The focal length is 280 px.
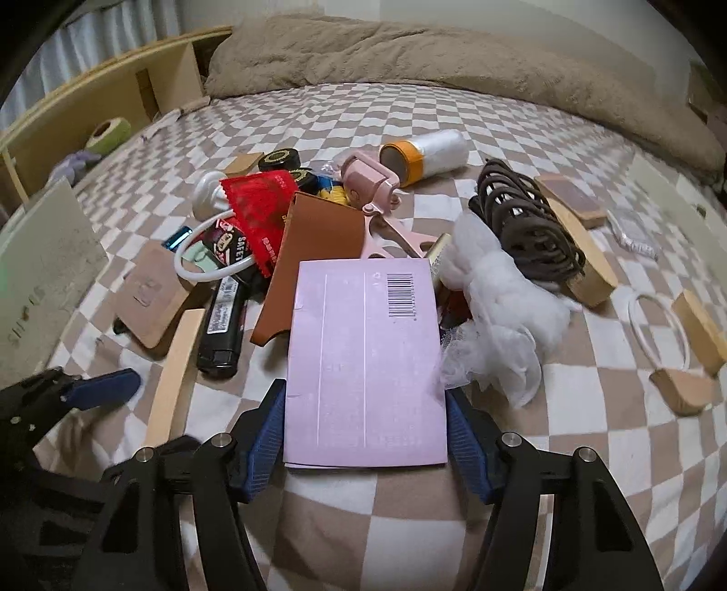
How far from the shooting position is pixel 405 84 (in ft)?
1.84

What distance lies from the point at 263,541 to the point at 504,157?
0.40 m

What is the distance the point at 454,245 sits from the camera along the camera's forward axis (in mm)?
112

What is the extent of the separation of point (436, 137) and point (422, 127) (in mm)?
144

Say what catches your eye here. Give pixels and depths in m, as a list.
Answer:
- pink booklet (365, 363): 0.111 m

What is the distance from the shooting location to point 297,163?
278mm

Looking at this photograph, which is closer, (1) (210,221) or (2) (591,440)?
(2) (591,440)

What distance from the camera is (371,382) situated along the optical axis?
10.7 cm

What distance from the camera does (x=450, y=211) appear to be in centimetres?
20.4

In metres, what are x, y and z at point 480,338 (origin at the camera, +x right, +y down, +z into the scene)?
(0.042, 0.009, 0.097)

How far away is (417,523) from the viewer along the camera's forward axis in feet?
0.29

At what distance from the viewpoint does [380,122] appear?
340 mm

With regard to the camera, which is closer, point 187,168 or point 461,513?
point 461,513

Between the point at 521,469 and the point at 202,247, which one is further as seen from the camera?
the point at 202,247

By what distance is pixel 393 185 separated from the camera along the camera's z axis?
0.549 ft

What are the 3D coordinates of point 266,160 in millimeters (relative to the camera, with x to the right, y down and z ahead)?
(-114, -173, 271)

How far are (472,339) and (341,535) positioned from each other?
95mm
